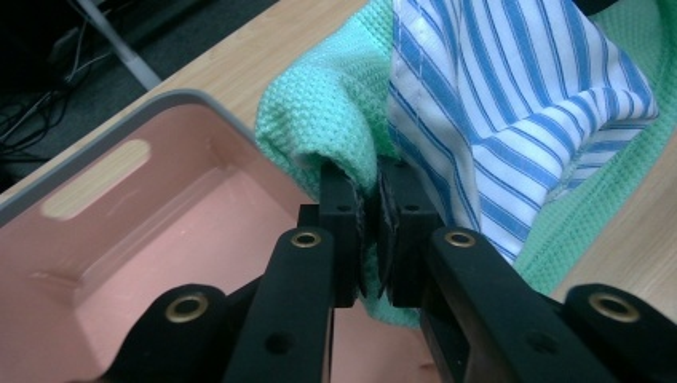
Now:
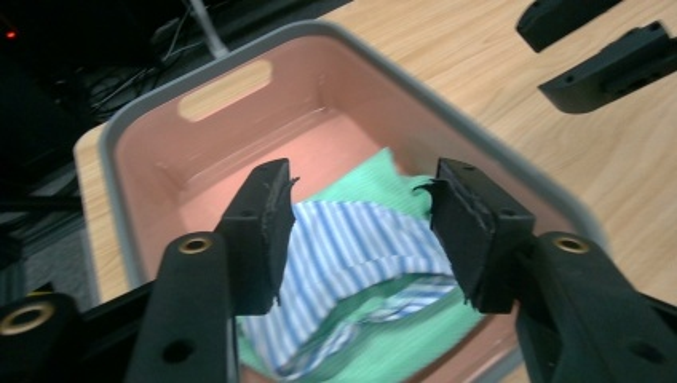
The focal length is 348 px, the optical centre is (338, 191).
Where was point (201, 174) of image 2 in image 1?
[96, 264]
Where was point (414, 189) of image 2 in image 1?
hidden
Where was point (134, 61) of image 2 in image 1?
[33, 85]
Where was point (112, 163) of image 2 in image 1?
out of view
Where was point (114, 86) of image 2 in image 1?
[16, 116]
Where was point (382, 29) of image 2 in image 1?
[276, 58]
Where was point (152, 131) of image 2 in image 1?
[16, 244]
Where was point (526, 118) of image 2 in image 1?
hidden
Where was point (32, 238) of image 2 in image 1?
out of view
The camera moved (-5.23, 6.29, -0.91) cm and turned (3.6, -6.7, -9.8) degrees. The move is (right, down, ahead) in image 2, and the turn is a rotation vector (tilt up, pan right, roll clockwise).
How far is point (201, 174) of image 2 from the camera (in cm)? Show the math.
Match in image 1: (96, 264)
Lens distortion: small
Corrected for the turn = (96, 264) rotated by (-3.6, 6.7, 9.8) degrees = (140, 244)
Disparity in y = 244 - 174 = 70 px
Pixels from centre = 244 - 191 = 53 px
Depth = (focal length * move down - pixels from centre * move ahead) / disparity = (348 * 6.29 - 53 * (-0.91)) / 70 = (2188.92 - (-48.23)) / 70 = 2237.15 / 70 = 32.0 cm
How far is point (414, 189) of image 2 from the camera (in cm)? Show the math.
Match in image 1: hidden, so can't triangulate
Estimated depth ~ 25.0 cm
